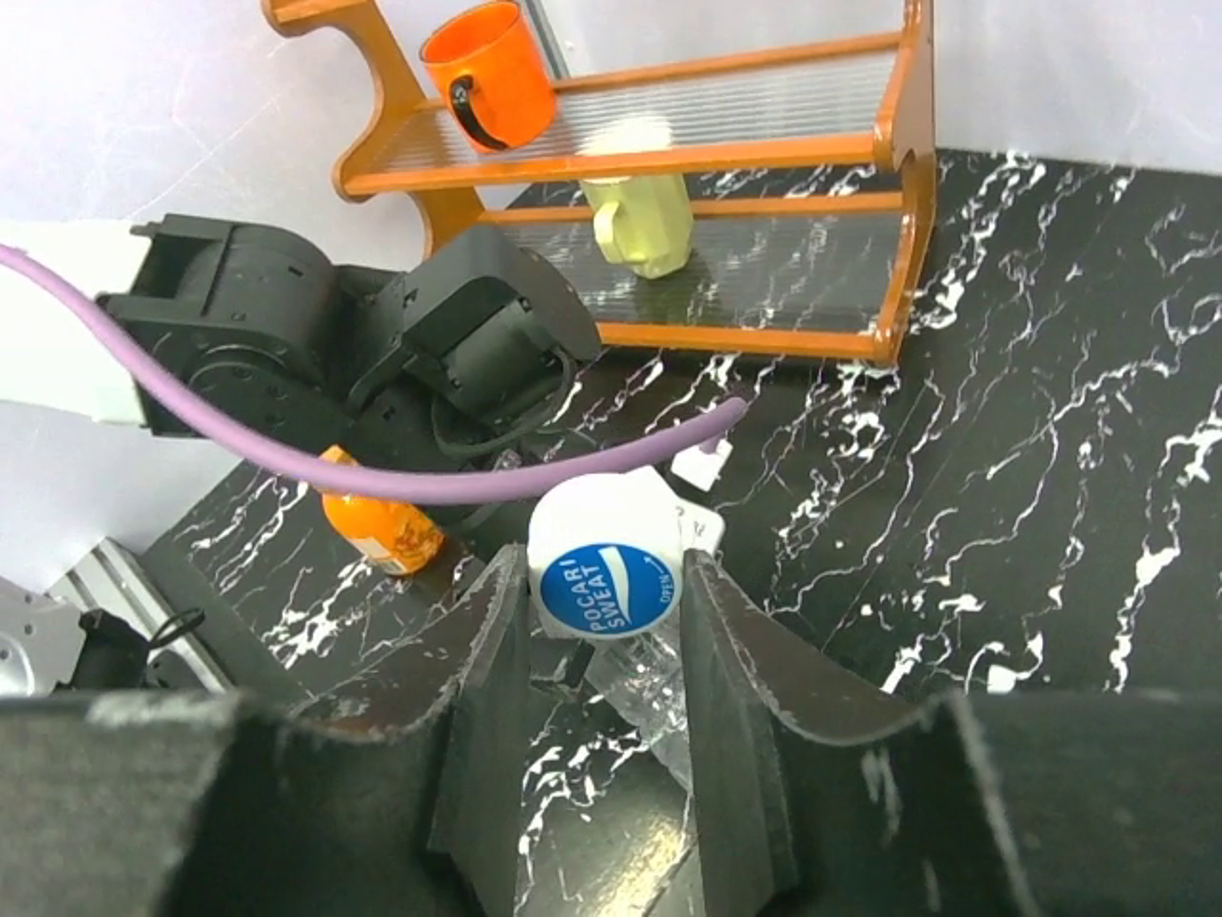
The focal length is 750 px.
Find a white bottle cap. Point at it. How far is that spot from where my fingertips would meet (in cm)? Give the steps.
Where the fingertips would meet: at (609, 564), depth ≈ 14.9 cm
White bottle cap: at (604, 545), depth ≈ 12.6 cm
Forward = object depth - fingertip depth = 12.6 - 14.9 = -2.3 cm
Right of the fingertips ≈ -0.1 cm
Down from the fingertips ≈ -0.6 cm
Distance = √(forward² + right² + down²) = √((-2.3)² + (-0.1)² + (-0.6)²) = 2.4 cm
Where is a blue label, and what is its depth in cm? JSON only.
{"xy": [608, 591], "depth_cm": 13.1}
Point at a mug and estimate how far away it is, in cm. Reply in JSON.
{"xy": [482, 58], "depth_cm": 54.6}
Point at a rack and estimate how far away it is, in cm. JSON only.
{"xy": [850, 100], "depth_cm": 51.1}
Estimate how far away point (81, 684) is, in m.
0.454
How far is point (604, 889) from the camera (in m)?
0.405
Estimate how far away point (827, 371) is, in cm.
57.1
